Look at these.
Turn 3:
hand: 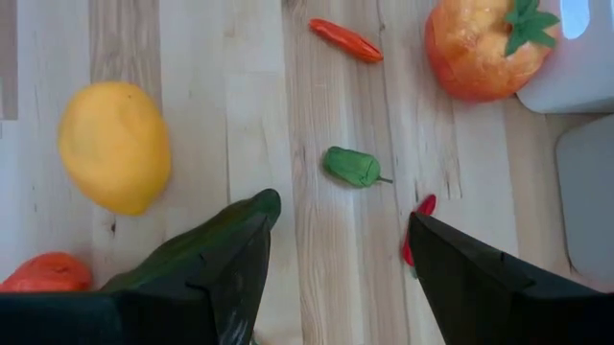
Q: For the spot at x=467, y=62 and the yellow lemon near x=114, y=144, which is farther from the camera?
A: the spot at x=467, y=62
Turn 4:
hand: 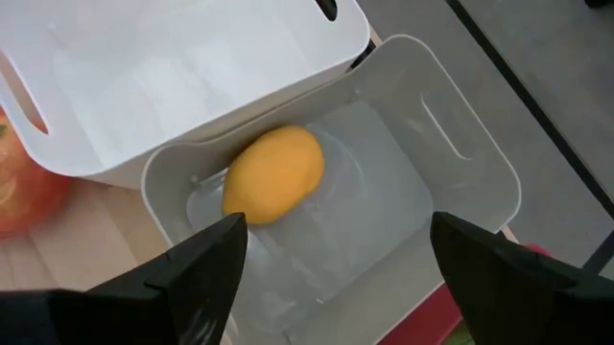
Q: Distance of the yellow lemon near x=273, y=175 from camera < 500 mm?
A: yep
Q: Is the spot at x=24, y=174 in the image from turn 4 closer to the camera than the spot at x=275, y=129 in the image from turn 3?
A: yep
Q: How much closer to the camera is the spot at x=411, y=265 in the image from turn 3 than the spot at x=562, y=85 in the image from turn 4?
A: 1376 mm
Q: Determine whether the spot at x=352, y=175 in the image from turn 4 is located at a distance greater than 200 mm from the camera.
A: yep
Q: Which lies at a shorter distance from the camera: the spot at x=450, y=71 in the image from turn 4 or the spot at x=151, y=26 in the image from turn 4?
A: the spot at x=151, y=26 in the image from turn 4
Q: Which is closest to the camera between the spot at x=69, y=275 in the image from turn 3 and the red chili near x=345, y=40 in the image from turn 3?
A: the spot at x=69, y=275 in the image from turn 3
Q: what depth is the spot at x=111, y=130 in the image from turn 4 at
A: 221 mm
